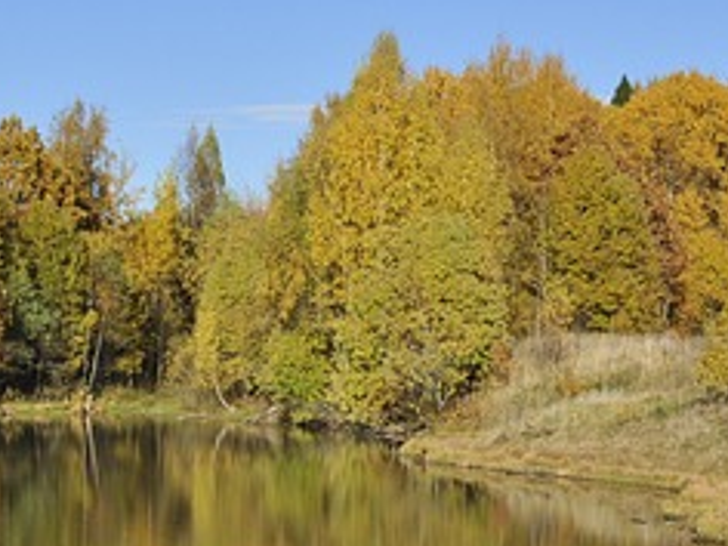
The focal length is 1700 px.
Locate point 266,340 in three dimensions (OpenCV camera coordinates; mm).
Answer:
(-3806, 2664, 66729)

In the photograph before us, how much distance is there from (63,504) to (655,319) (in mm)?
34221

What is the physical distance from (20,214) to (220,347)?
42.5 ft

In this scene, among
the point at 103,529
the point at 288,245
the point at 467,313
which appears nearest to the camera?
the point at 103,529

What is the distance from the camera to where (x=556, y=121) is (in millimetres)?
76835

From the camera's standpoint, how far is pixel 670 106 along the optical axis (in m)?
77.9

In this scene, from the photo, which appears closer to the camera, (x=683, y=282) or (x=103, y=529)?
(x=103, y=529)

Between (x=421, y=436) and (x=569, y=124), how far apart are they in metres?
26.2

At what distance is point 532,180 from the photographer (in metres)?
75.1

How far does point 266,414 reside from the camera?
2801 inches

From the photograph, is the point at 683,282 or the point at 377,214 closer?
the point at 377,214

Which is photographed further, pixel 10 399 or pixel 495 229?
pixel 10 399

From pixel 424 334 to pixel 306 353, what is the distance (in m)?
9.64

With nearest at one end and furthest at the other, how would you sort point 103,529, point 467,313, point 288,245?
point 103,529 → point 467,313 → point 288,245

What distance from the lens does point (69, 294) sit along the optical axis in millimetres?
73541

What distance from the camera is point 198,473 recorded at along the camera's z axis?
46.7 metres

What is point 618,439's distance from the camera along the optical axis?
1776 inches

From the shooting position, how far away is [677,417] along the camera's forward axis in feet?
147

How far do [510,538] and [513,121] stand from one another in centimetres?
4547

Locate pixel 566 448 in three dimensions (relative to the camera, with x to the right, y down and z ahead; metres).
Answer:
(5.28, 4.66, 46.06)

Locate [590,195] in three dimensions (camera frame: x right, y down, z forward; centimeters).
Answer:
(844, -290, 6594)

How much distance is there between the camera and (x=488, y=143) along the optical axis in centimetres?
6689

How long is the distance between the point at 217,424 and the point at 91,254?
1156 centimetres
